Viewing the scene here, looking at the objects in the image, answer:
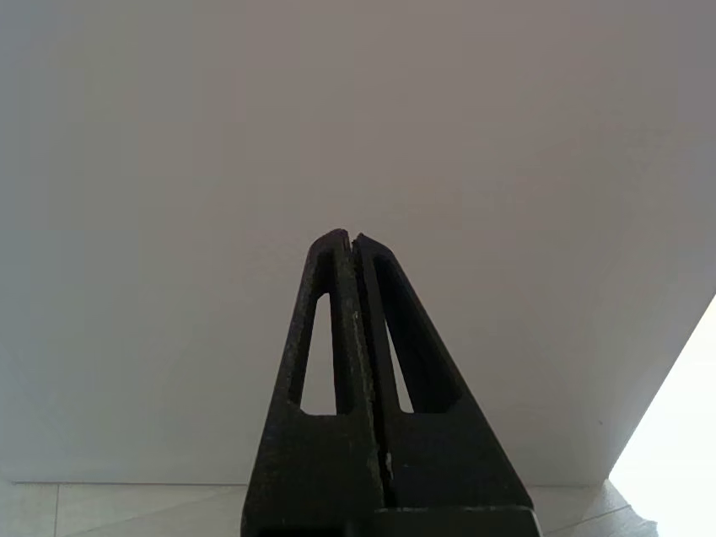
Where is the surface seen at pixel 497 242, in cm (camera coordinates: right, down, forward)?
(13.0, -2.4, 53.9)

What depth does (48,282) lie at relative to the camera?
1.818ft

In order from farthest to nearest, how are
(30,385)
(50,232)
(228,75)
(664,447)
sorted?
(664,447), (30,385), (50,232), (228,75)

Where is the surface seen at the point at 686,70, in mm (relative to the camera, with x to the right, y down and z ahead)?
(244, -148, 436)

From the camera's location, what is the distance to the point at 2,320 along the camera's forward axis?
0.591 metres

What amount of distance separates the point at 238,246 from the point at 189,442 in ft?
1.235

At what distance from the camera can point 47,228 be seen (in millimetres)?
507

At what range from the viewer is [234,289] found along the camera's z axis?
0.570m

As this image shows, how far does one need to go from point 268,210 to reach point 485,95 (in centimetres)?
20.9

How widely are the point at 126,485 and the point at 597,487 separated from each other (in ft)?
2.465

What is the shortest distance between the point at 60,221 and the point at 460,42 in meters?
0.393

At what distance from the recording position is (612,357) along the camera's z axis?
2.138 ft

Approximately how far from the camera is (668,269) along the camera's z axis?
1.858 feet

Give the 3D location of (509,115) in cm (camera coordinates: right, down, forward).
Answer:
(11.9, -12.2, 45.3)

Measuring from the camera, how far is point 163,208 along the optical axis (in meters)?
0.498

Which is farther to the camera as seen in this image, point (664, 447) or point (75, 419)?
point (664, 447)

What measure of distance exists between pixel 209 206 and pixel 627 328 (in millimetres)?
461

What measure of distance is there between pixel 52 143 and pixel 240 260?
0.201 metres

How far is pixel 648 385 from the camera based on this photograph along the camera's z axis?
2.245ft

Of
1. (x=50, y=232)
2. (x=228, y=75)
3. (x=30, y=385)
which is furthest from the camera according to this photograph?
(x=30, y=385)

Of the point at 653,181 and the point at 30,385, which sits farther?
the point at 30,385

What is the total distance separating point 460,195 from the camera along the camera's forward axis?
0.501m
